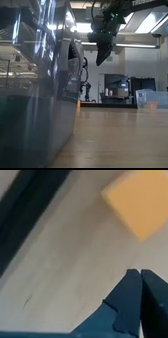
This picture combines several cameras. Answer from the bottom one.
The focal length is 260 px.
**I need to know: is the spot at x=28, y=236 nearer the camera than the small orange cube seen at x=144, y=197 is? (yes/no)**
No.

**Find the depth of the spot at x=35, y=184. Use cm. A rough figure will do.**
13 centimetres.

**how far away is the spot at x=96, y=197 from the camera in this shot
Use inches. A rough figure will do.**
6 inches.

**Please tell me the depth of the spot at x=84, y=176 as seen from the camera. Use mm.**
148 millimetres.

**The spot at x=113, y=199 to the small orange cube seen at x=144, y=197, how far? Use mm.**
15 millimetres.

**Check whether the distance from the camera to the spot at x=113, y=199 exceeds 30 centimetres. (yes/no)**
No.

